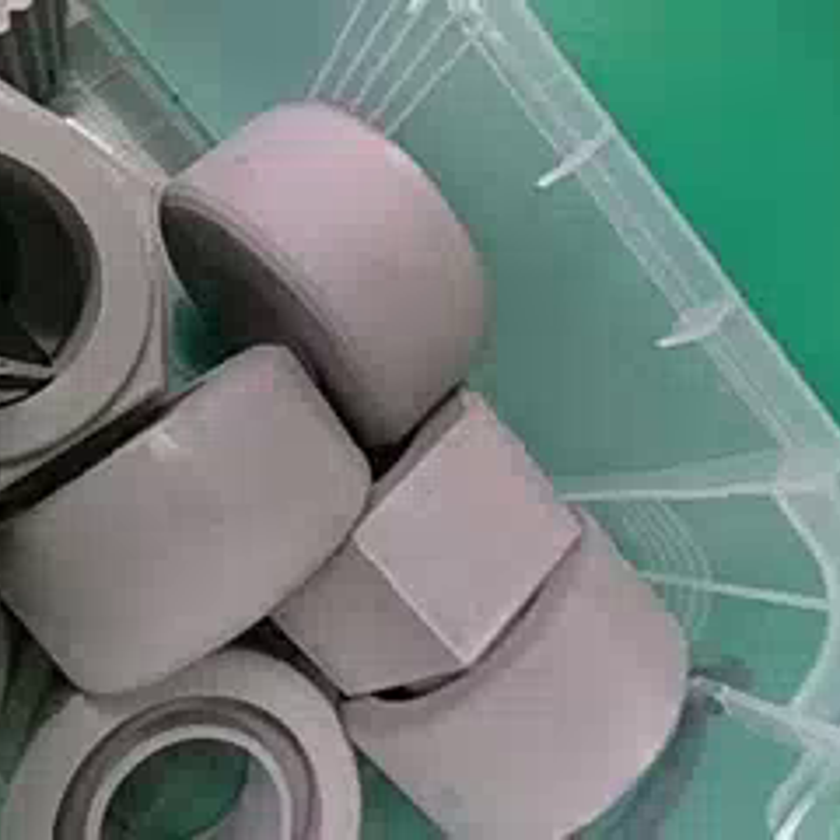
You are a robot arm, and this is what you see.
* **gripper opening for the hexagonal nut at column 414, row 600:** 1.9 in.
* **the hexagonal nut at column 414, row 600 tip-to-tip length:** 3.4 in.
